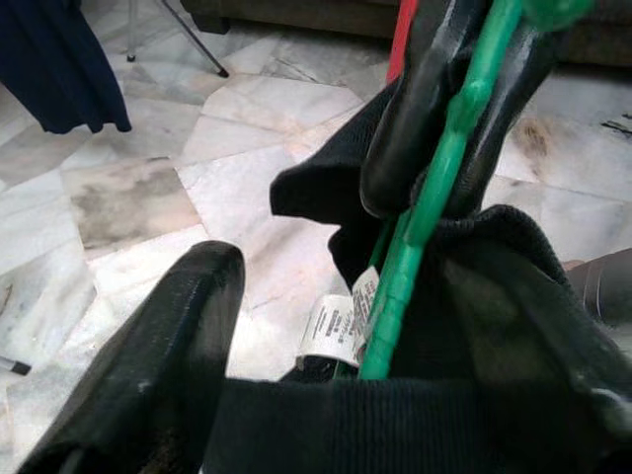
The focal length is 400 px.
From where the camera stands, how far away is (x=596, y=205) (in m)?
1.056

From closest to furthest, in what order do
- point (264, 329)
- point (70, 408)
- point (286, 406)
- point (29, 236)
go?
point (70, 408)
point (286, 406)
point (264, 329)
point (29, 236)

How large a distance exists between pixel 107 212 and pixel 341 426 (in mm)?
1213

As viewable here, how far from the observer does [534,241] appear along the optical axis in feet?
0.283

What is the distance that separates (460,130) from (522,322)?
3.7 cm

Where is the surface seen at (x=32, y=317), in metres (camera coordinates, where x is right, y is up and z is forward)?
(-0.712, -0.197, 0.970)

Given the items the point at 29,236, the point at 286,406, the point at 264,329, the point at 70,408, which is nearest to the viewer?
the point at 70,408

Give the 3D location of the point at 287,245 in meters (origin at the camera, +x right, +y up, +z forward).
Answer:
(-0.089, -0.022, 1.048)

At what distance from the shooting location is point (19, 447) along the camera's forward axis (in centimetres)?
82.3

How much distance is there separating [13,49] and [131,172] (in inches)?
15.39

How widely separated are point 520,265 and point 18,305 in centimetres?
122.4

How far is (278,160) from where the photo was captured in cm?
121.0

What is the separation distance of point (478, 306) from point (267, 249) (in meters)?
0.980

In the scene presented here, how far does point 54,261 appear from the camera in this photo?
104.7cm

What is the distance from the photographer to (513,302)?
70 mm

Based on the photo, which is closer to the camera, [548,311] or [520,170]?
[548,311]

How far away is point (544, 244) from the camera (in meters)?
0.088

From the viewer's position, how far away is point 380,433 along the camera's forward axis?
7.5 cm

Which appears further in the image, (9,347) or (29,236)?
(29,236)

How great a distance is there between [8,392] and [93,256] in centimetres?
35.1

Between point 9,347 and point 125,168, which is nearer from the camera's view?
point 9,347

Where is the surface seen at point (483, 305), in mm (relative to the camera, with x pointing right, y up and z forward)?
(32, -14, 79)

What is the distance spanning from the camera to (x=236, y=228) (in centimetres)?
108.1
